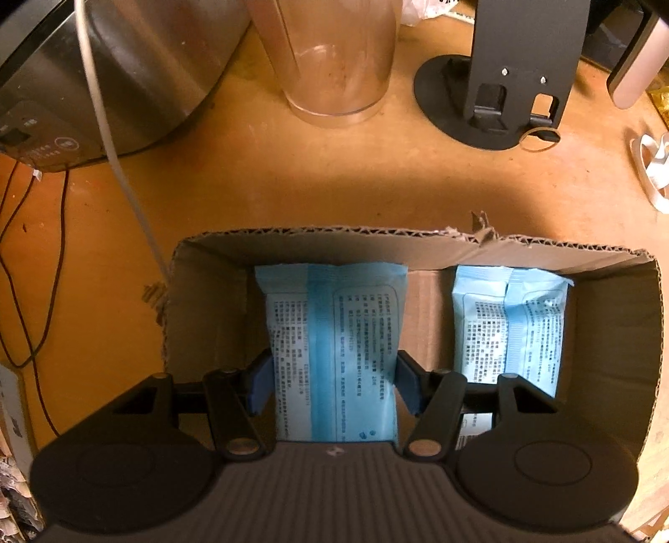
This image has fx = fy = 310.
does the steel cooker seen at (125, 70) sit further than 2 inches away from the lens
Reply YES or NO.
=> YES
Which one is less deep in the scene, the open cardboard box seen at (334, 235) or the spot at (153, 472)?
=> the spot at (153, 472)
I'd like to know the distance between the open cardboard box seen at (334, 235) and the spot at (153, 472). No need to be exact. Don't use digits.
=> three inches
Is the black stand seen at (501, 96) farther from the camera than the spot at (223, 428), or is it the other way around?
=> the black stand seen at (501, 96)
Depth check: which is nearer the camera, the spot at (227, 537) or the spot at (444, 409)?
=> the spot at (227, 537)
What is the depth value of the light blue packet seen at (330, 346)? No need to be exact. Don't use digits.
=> six inches
